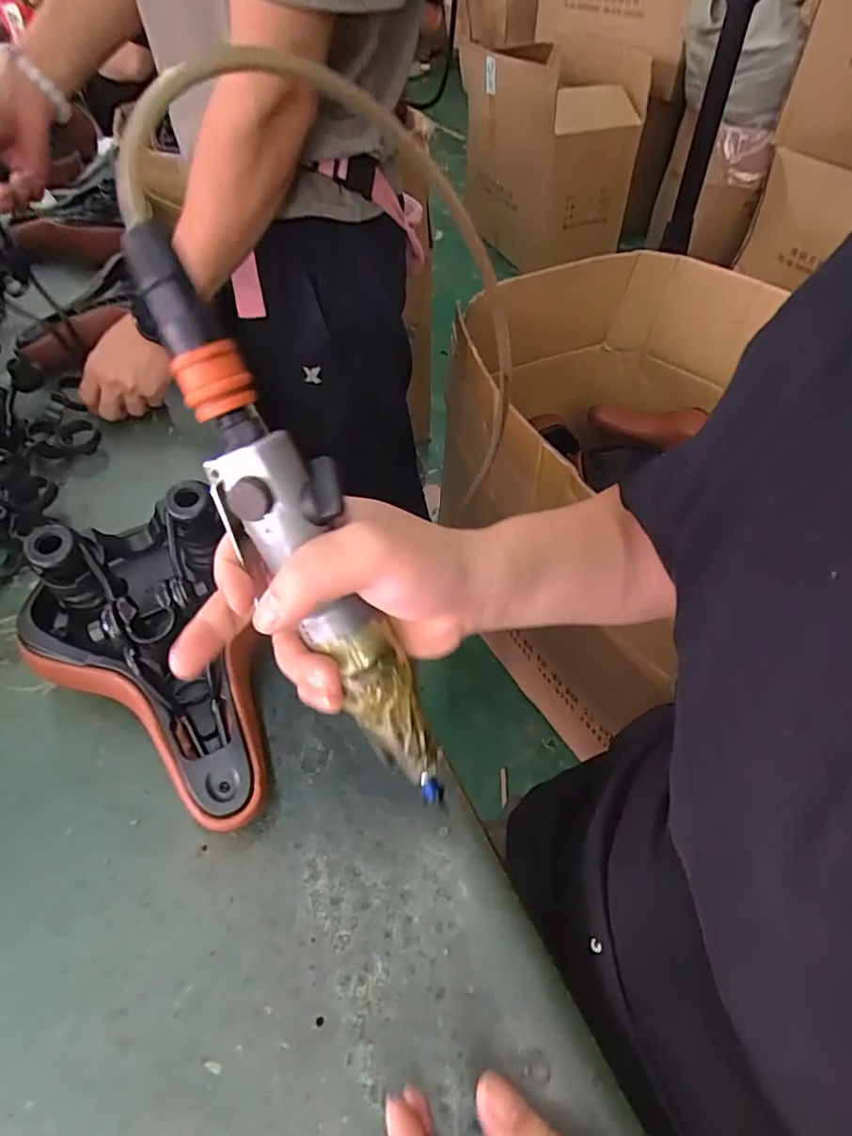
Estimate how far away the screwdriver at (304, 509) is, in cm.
27.0
